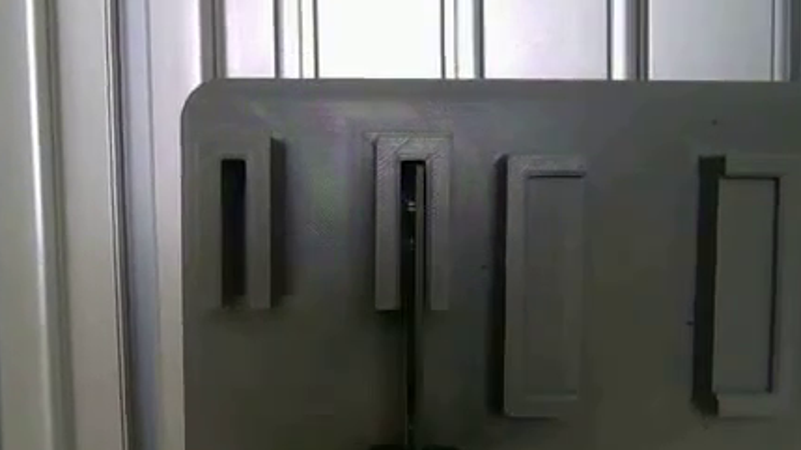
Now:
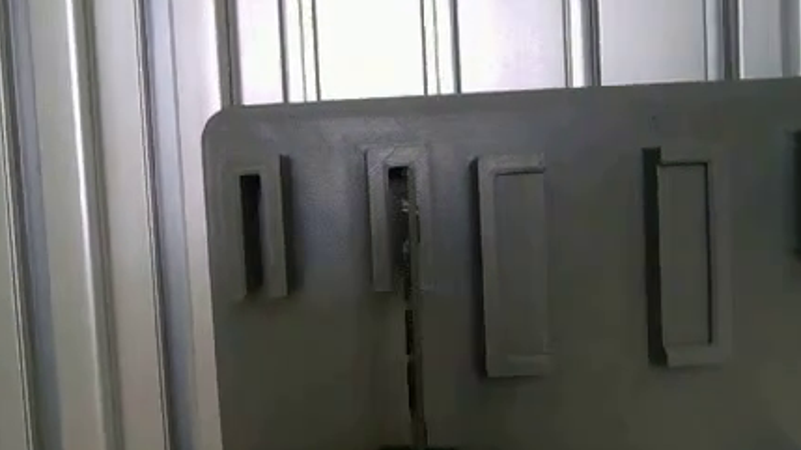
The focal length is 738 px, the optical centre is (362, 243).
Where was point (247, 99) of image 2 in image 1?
[233, 71]
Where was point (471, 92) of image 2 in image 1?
[500, 78]
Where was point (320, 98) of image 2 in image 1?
[319, 74]
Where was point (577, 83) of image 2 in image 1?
[621, 69]
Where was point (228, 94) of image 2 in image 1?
[211, 64]
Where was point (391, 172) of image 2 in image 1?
[403, 166]
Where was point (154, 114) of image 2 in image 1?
[122, 89]
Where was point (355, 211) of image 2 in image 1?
[355, 211]
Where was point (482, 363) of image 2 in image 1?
[498, 395]
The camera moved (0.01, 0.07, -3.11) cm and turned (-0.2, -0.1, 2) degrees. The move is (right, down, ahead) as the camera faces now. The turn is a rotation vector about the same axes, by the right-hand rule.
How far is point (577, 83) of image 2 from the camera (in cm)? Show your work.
In image 1: (621, 69)
Lens distortion: small
Corrected for the turn = (621, 69) rotated by (0.2, 0.1, -2) degrees = (616, 57)
Shift in x = 616 − 577 = 39 px
Pixels from centre = 616 − 362 = 254 px
Depth = (focal length × move right − pixels from centre × move ahead) / shift = (738 × 0.01 − 254 × (-3.11)) / 39 = (7.38 − (-789.94)) / 39 = 797.32 / 39 = 20.4 cm
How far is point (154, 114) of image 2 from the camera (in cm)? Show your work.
In image 1: (122, 89)
Lens distortion: small
Corrected for the turn = (122, 89) rotated by (0.2, 0.1, -2) degrees = (118, 95)
Shift in x = 118 − 154 = -36 px
Pixels from centre = 118 − 362 = -244 px
Depth = (focal length × move right − pixels from centre × move ahead) / shift = (738 × 0.01 − (-244) × (-3.11)) / (-36) = (7.38 − 758.84) / (-36) = -751.46 / (-36) = 20.9 cm
